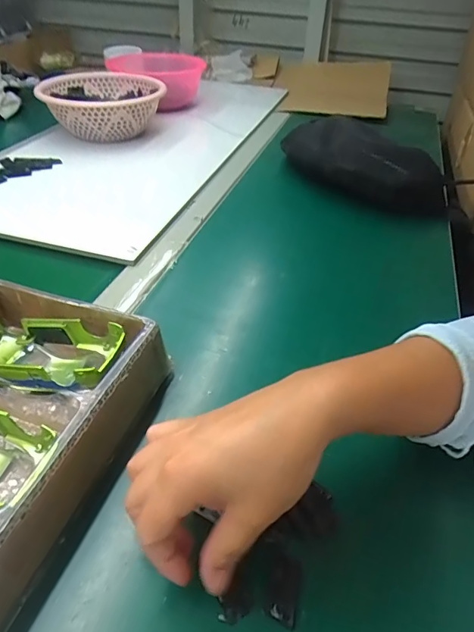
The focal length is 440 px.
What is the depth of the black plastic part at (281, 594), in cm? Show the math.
Edge pixels: (289, 553), (282, 625)
Physical span ≈ 4.0 cm
Apparent span = √((289 - 282)² + (625 - 553)²) = 72 px
Depth = focal length · physical span / apparent span = 440 · 4.0 / 72 = 24.4 cm
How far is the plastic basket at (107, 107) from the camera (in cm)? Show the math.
Edge pixels: (33, 93), (158, 106)
Physical span ≈ 21.7 cm
Apparent span = √((158 - 33)² + (106 - 93)²) = 126 px
Depth = focal length · physical span / apparent span = 440 · 21.7 / 126 = 75.8 cm
